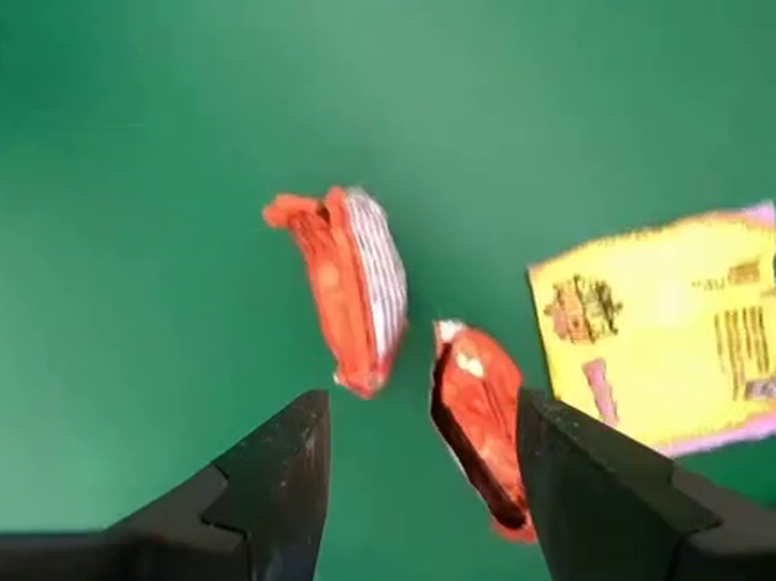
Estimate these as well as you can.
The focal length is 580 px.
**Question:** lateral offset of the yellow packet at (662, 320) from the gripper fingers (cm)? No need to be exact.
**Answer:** Around 8 cm to the right.

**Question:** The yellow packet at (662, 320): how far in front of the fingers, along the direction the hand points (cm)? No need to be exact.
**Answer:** 8 cm forward.

